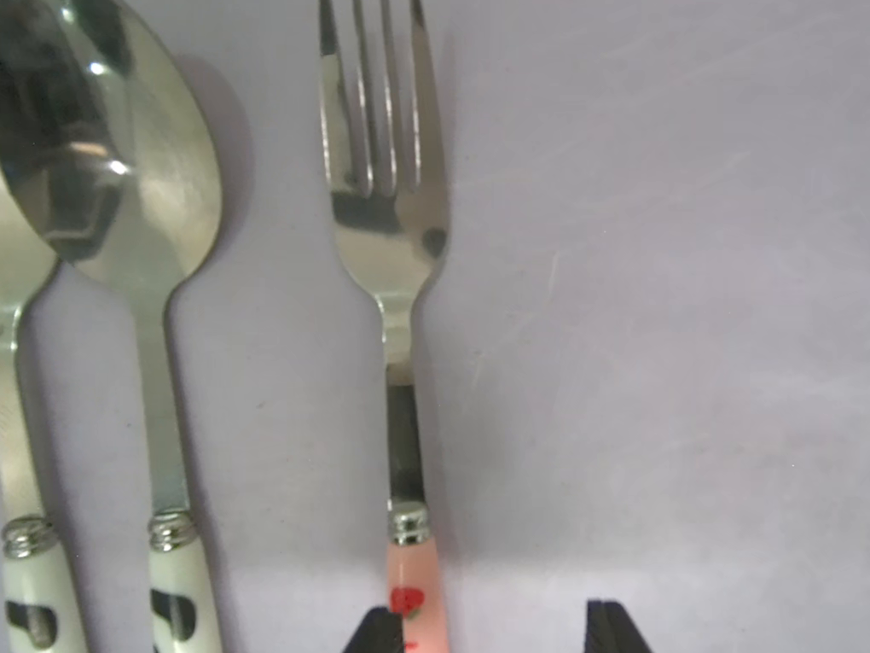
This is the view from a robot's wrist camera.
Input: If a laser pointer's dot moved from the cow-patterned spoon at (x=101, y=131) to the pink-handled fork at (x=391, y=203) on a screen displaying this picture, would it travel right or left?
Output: Right
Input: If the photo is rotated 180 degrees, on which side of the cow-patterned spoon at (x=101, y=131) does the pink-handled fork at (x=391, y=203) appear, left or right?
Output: Left
